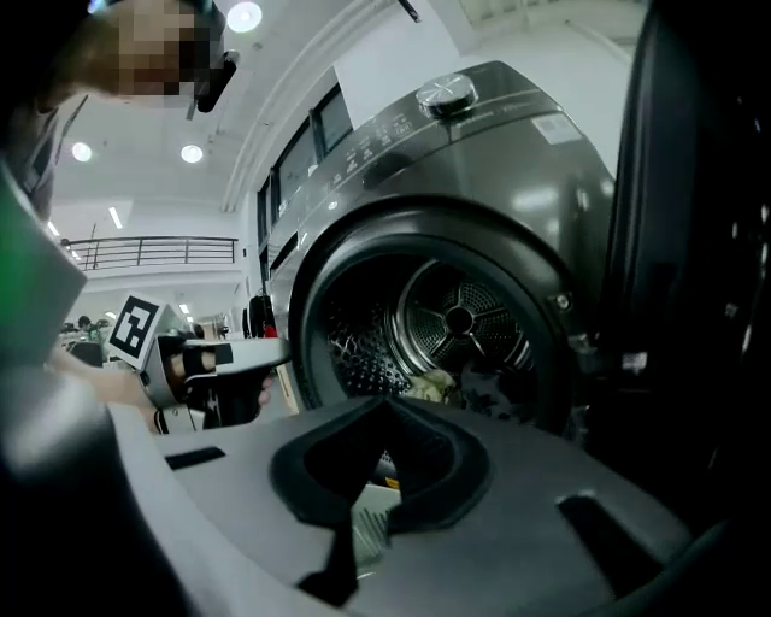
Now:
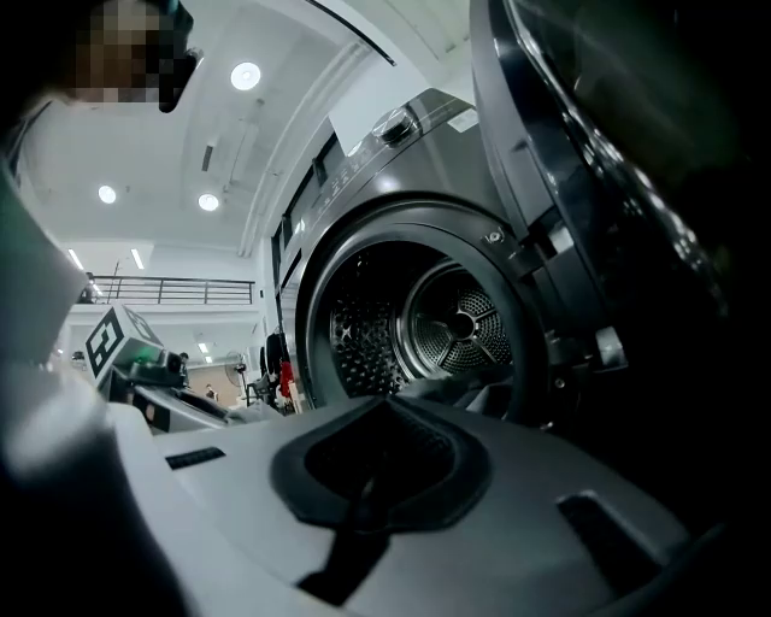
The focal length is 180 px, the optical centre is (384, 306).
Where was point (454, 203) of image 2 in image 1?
[523, 239]
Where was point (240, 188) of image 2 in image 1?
[227, 138]
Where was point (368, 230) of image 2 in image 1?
[389, 231]
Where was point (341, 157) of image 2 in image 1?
[342, 110]
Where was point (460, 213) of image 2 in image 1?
[526, 255]
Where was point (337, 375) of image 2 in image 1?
[334, 371]
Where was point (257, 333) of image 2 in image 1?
[239, 293]
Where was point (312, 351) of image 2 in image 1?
[309, 350]
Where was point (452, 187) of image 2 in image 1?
[528, 220]
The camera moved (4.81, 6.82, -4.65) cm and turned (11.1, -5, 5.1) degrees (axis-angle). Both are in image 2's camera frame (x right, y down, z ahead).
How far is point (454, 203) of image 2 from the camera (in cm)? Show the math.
In image 1: (523, 239)
Lens distortion: too large to triangulate
Estimated depth ≈ 17.2 cm
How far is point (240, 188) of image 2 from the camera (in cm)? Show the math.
In image 1: (227, 138)
Lens distortion: too large to triangulate
Estimated depth ≈ 332.4 cm
